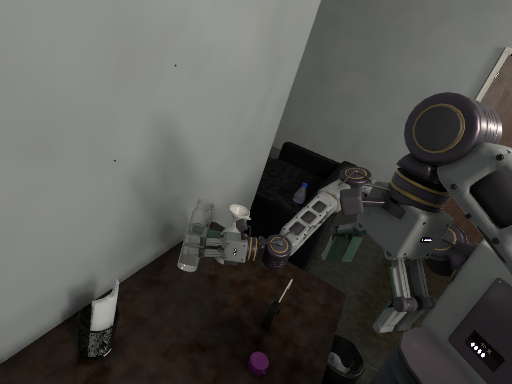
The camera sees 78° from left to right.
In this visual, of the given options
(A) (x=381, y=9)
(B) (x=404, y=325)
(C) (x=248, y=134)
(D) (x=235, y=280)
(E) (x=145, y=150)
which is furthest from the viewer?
(A) (x=381, y=9)

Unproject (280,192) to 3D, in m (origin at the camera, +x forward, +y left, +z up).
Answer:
(2.605, -0.202, -0.004)

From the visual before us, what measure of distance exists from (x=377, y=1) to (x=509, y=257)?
4.008 m

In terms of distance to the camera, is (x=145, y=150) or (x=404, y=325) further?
(x=145, y=150)

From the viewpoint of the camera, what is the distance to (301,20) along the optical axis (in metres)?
1.264

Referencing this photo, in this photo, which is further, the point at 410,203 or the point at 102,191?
the point at 102,191

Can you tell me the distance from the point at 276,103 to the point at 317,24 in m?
2.923

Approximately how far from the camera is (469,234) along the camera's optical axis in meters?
3.707

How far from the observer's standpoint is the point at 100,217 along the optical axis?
2.369 ft

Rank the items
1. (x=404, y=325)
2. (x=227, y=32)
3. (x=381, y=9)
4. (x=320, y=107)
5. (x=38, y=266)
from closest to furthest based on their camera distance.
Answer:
(x=404, y=325)
(x=38, y=266)
(x=227, y=32)
(x=381, y=9)
(x=320, y=107)

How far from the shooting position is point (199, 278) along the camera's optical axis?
1021mm

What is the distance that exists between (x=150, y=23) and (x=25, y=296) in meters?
0.591

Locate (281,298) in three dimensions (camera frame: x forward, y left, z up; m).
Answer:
(0.971, -0.078, -0.327)

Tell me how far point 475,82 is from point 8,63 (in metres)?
4.034

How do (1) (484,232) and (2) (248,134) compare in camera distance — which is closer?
(1) (484,232)

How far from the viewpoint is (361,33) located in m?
3.620

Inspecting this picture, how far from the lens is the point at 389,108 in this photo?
3719 millimetres

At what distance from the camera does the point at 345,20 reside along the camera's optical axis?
3650mm

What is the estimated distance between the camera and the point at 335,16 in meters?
3.680

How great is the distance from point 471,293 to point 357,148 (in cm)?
351.3

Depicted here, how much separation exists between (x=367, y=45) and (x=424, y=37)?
58.0 cm

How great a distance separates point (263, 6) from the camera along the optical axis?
955 millimetres

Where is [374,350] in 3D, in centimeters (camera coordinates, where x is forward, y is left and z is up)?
(189.6, -71.2, -95.2)
